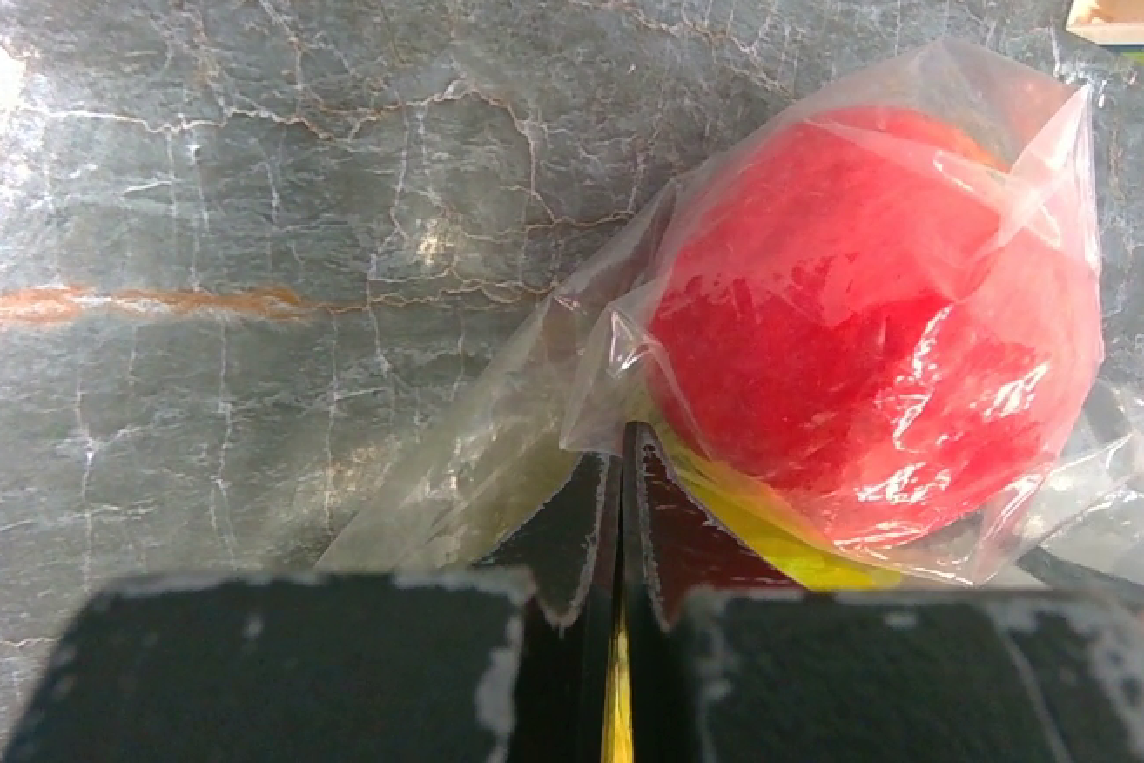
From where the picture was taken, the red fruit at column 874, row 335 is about 10.8 cm away.
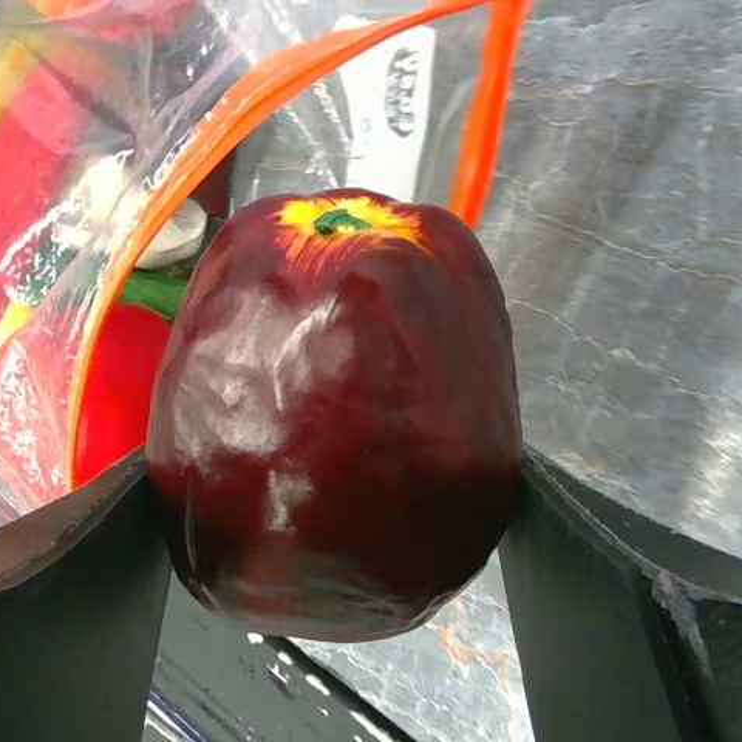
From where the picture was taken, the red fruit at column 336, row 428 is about 9.9 cm away.
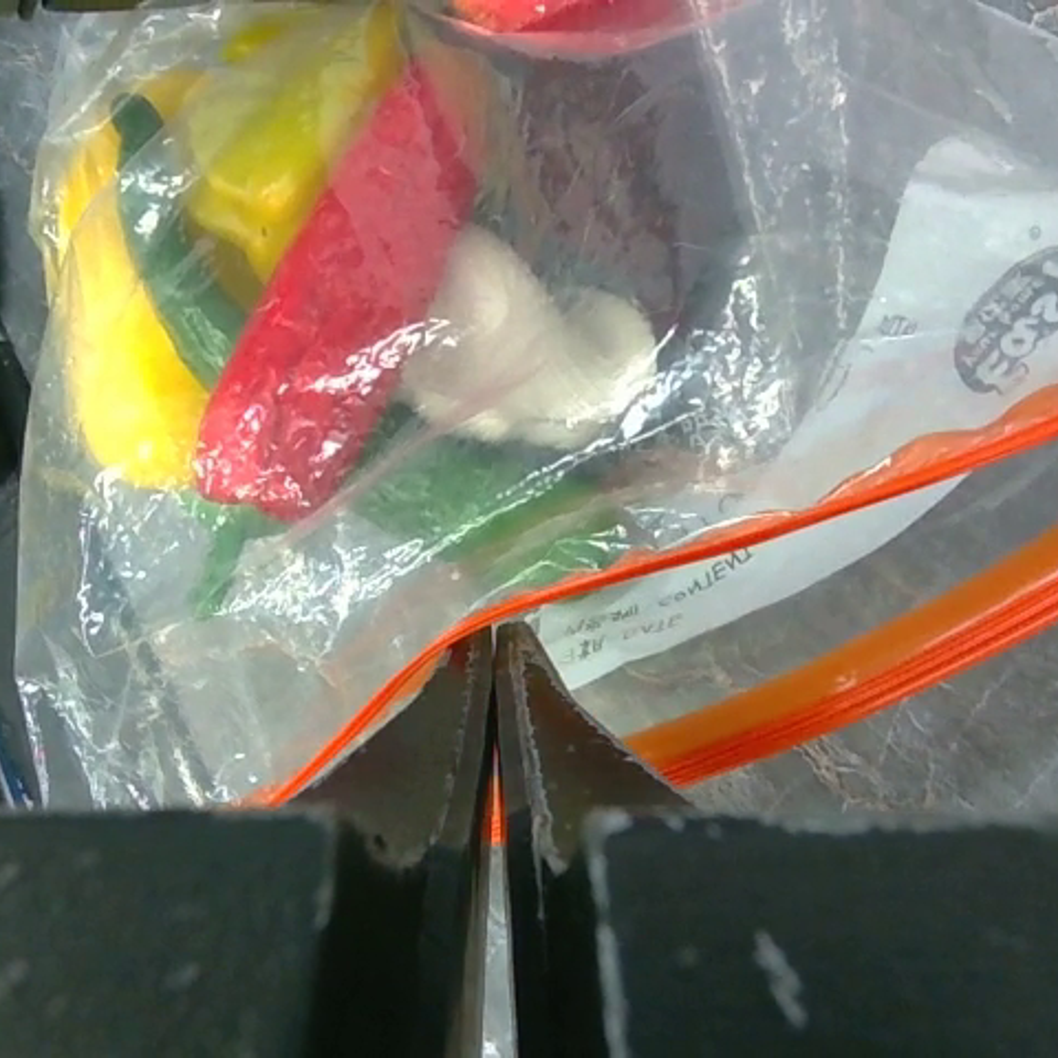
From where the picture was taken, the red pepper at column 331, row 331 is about 19.7 cm away.
